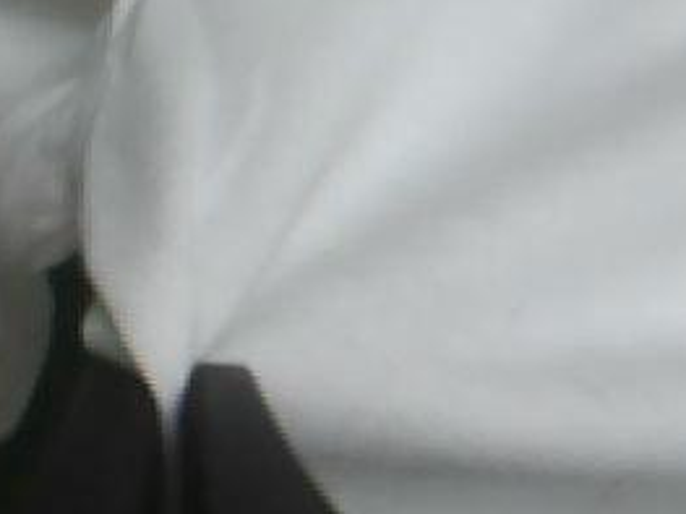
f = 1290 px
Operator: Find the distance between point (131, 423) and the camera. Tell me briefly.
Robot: 4.1 in, roughly.
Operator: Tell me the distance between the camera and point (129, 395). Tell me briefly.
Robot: Roughly 4.3 in from the viewpoint.
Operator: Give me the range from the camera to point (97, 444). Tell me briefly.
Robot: Roughly 3.9 in.
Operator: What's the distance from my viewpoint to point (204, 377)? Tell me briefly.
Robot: Somewhere near 4.5 in.
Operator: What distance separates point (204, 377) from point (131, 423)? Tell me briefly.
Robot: Somewhere around 0.5 in.
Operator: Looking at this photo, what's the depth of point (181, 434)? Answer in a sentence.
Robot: That's 4.2 in.
